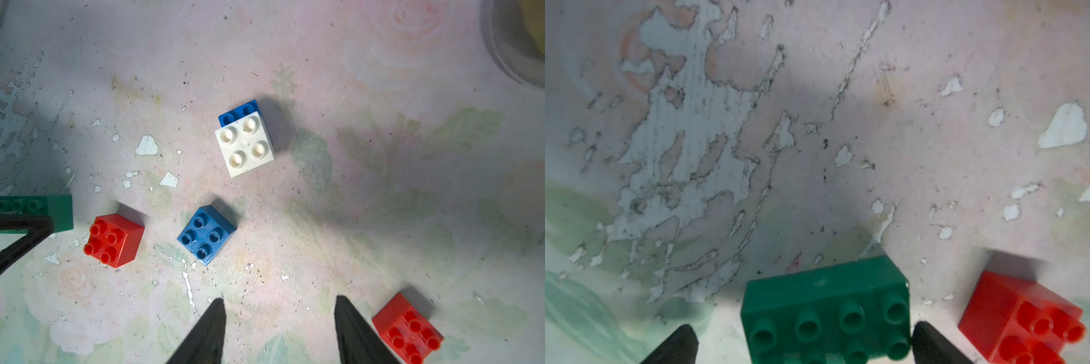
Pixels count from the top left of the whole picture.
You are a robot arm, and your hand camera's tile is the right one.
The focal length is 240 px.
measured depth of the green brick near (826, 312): 9 centimetres
